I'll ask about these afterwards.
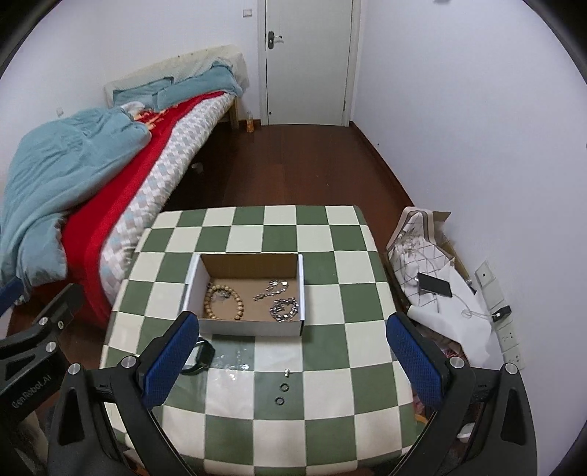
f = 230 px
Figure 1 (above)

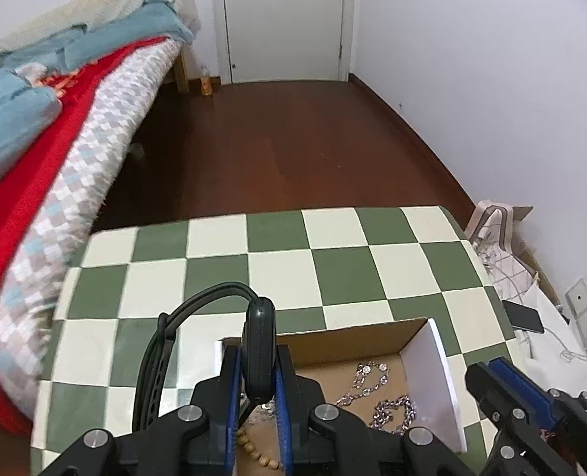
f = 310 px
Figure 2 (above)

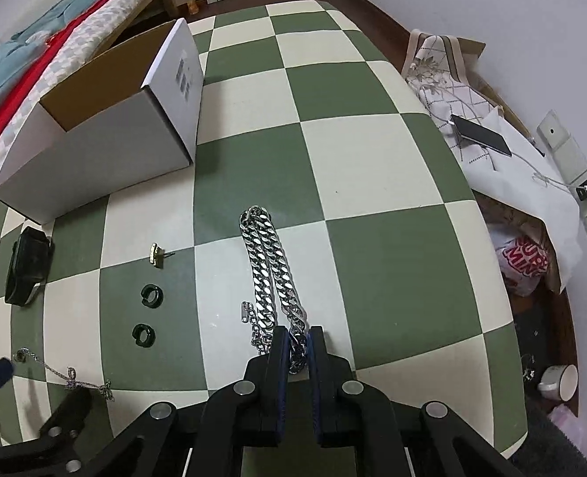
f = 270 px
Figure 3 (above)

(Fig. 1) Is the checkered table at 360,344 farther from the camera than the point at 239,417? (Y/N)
Y
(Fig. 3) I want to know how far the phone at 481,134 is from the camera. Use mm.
462 mm
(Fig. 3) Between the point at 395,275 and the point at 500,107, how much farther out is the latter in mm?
378 mm
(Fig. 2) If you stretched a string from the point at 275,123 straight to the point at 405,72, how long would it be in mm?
766 mm
